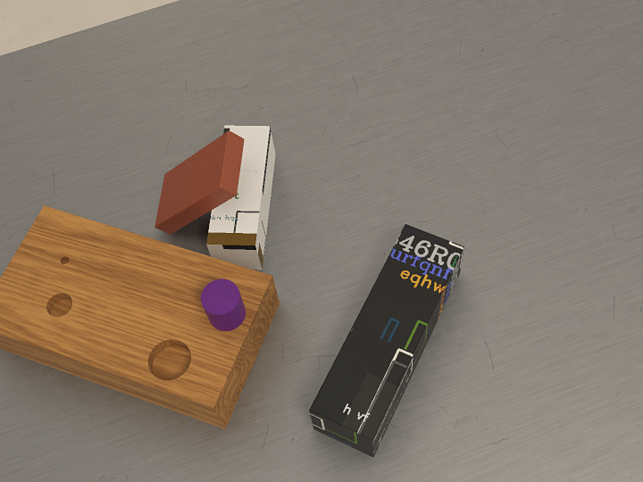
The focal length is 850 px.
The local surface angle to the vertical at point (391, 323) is 90°.
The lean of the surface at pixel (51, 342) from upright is 90°.
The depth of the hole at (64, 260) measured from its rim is 0.4 cm.
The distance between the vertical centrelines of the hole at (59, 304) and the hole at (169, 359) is 9.4 cm.
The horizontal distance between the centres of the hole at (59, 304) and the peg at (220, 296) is 12.1 cm.
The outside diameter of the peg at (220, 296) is 2.6 cm.
